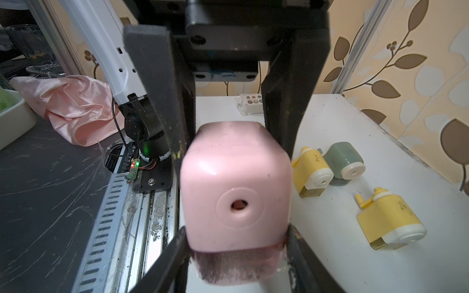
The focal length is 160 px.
Before approaching the pink pencil sharpener @ (236, 182), how far must I move horizontally and vertically to be lined up? Round it.
0.00 meters left, then 0.04 meters up

